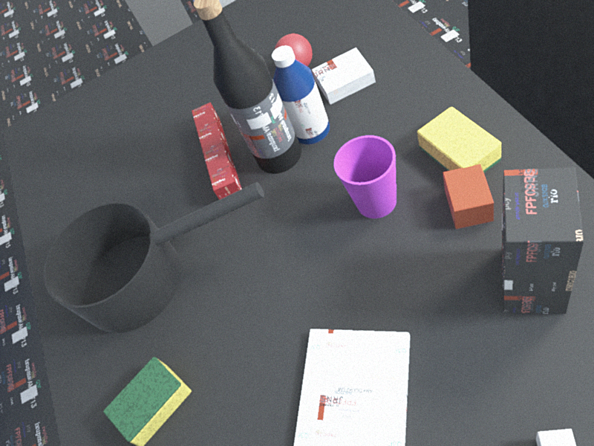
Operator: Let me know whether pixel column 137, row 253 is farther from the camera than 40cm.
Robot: yes
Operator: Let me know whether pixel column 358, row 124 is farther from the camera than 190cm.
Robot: no
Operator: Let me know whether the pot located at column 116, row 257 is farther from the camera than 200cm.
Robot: no
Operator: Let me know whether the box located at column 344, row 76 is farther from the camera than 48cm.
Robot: yes
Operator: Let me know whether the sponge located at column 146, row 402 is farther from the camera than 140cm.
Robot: no
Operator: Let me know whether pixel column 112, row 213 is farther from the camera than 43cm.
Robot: yes
